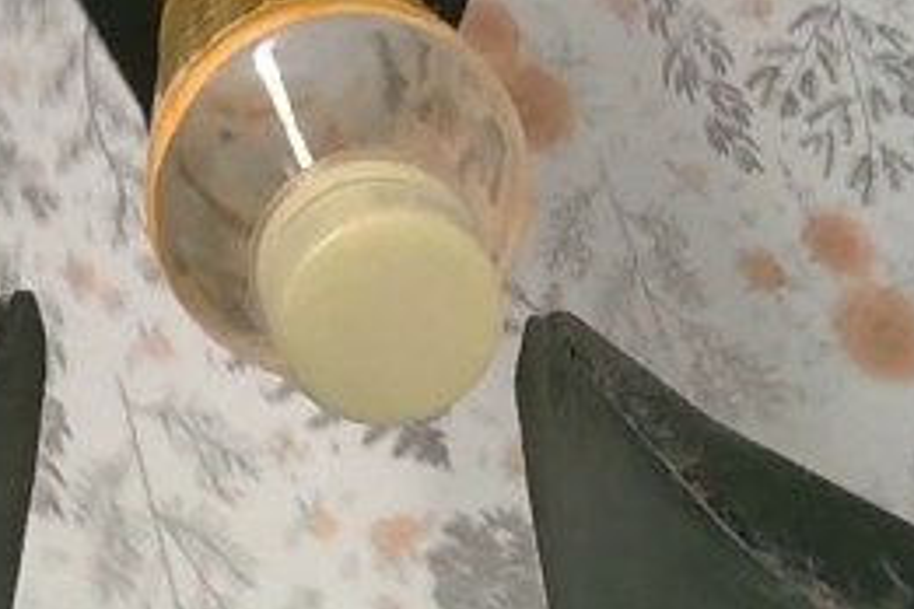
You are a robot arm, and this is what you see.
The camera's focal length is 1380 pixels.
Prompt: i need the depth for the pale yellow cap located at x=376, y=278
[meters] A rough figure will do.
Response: 0.17 meters.

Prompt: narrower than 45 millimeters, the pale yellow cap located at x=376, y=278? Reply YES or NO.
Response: YES.

